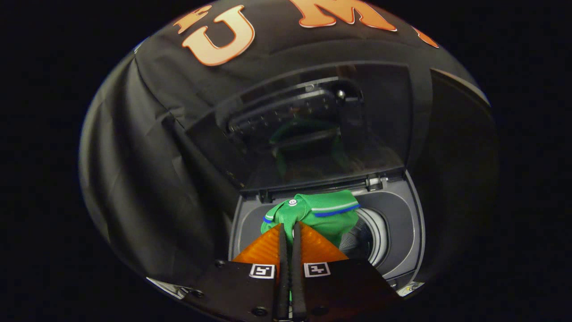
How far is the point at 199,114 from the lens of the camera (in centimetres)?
55.3

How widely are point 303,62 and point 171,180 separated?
29.75 inches

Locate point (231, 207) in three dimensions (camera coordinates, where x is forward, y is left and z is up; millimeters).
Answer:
(829, 377, -323)

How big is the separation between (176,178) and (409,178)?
816mm

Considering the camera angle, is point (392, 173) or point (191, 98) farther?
point (191, 98)

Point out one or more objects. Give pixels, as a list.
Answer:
- white button [292,203]
- grey top-loading washing machine [402,232]
- dark tinted see-through lid [313,129]

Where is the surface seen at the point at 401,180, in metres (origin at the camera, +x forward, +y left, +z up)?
(0.224, -0.224, -0.039)

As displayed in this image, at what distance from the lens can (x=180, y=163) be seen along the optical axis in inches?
21.33

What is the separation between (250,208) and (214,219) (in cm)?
51.2

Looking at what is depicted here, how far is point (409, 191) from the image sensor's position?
198 mm

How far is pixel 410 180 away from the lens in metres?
0.202

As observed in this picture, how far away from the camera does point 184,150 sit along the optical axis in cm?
56.5

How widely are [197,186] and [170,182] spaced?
0.164 m

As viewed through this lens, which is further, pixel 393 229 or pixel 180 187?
pixel 180 187

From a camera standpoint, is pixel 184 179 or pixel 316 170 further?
pixel 184 179

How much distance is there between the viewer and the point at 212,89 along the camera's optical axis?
47.1 centimetres

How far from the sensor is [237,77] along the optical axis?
0.424 m

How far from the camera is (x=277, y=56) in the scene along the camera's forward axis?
0.349m
